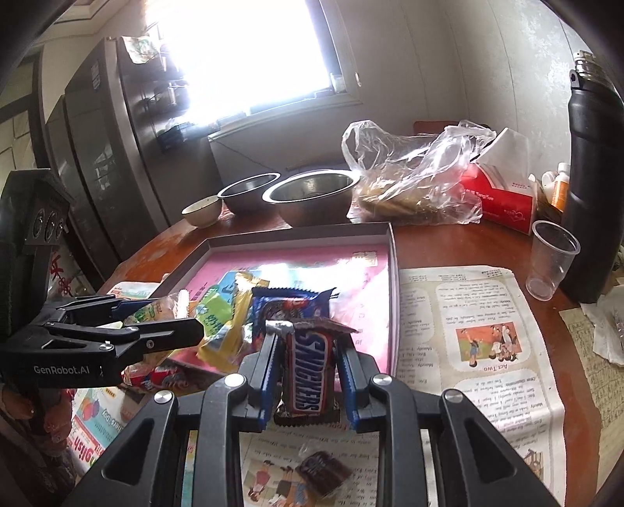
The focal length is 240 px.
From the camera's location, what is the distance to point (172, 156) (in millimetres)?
925

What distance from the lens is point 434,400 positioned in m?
0.067

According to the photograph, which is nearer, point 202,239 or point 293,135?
point 202,239

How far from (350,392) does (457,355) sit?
5.86 inches

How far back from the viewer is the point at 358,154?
1.128 feet

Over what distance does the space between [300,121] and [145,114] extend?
818 mm

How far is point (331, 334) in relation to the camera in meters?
0.107

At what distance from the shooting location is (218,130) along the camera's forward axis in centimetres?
110.5

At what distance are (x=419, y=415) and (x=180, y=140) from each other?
3.790ft

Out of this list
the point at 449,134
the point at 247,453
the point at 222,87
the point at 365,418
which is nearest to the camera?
the point at 365,418

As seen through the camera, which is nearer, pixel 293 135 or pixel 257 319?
pixel 257 319

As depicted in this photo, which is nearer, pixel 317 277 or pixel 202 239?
pixel 317 277

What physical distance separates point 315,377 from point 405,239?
11.18 inches

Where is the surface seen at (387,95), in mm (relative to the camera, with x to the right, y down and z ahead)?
(412, -938, 964)

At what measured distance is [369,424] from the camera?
0.066 metres

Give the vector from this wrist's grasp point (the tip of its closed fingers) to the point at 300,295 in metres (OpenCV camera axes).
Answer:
(-0.008, -0.021, 0.040)

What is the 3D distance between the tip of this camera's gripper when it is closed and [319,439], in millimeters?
86

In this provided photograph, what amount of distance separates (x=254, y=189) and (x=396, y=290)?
0.413 metres

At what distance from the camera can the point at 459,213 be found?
12.25 inches

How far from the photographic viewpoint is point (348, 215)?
0.422 m

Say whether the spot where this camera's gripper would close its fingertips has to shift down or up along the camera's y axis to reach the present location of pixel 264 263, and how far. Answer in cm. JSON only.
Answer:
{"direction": "up", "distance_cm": 5.0}

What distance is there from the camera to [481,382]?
14.1 centimetres

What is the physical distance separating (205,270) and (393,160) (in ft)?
1.172

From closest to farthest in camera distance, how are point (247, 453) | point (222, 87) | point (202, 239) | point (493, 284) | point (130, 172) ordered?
point (247, 453) → point (493, 284) → point (202, 239) → point (130, 172) → point (222, 87)

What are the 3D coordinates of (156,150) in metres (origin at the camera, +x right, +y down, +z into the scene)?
(-0.697, -0.557, 0.824)

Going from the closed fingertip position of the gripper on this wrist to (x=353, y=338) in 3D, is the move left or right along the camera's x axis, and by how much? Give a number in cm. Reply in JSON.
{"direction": "right", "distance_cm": 3.8}

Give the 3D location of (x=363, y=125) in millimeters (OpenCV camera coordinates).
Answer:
(79, -216, 297)
